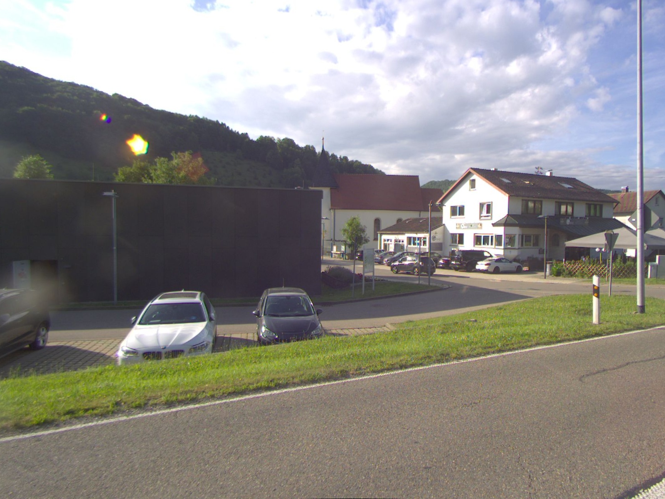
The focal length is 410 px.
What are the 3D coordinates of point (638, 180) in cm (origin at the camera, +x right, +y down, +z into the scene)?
(833, -181, 1067)

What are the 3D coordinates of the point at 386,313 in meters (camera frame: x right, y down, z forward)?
(2.17, 2.45, 16.11)

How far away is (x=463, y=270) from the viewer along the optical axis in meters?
35.9

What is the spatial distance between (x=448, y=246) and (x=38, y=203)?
38.3 m

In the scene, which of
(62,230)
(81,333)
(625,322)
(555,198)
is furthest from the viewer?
(555,198)

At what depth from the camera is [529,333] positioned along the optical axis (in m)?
7.31

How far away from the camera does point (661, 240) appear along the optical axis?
2939 centimetres

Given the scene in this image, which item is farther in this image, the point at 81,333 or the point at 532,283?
the point at 532,283

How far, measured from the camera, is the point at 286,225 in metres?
22.5

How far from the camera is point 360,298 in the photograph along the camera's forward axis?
20.5 m

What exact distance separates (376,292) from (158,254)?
11274 millimetres

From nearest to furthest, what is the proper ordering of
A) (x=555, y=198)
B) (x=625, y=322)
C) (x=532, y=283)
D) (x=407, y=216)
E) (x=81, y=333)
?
(x=625, y=322) < (x=81, y=333) < (x=532, y=283) < (x=555, y=198) < (x=407, y=216)

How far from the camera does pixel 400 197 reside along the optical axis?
237 feet

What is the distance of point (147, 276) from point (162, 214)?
3.12 m

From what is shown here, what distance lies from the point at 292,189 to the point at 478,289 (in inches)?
441

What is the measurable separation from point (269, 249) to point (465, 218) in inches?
1118

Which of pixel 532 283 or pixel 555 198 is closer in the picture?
pixel 532 283

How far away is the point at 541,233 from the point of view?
4096cm

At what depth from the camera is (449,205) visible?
46973mm

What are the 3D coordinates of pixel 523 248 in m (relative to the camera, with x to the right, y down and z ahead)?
(19.21, -0.11, 40.09)

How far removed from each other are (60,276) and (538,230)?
39.9 meters

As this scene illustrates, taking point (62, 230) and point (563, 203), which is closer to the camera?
point (62, 230)

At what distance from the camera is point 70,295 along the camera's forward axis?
20.7 meters
